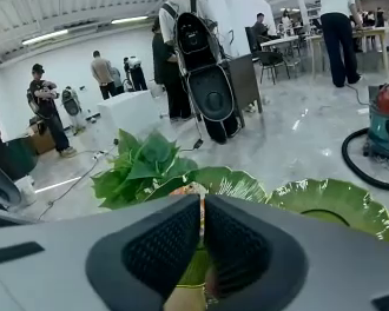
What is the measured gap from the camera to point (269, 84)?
9.802 ft

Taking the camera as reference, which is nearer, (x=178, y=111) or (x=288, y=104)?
(x=288, y=104)

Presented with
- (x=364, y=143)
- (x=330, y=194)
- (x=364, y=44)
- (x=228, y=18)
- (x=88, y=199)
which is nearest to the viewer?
(x=330, y=194)

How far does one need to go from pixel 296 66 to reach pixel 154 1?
4186 mm

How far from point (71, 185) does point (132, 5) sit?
4571 mm

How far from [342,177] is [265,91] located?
219.4 centimetres

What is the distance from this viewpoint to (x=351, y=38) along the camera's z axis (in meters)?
1.497

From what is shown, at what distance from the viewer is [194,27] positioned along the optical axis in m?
1.114

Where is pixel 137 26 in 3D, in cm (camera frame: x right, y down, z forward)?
(-189.1, -393.5, 447.9)

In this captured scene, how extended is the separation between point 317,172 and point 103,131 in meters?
3.707

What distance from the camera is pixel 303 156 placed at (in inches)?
48.58

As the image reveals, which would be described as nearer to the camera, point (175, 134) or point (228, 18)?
point (175, 134)

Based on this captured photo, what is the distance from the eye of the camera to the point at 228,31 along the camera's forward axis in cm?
385.7

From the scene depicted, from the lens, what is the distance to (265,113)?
2.046 meters

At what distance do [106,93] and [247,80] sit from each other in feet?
13.190

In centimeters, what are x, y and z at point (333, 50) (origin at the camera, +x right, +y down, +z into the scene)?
(187.0, -128.3, 166.7)

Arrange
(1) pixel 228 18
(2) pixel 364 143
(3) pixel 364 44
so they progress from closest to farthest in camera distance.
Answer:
1. (2) pixel 364 143
2. (3) pixel 364 44
3. (1) pixel 228 18

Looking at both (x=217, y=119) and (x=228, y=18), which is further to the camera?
(x=228, y=18)

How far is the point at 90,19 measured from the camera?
11.238 ft

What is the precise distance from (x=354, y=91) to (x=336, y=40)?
715 millimetres

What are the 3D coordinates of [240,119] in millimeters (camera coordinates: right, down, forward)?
(487, -373, 1840)

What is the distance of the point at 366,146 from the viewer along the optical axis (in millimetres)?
935

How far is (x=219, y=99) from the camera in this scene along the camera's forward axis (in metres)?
1.373
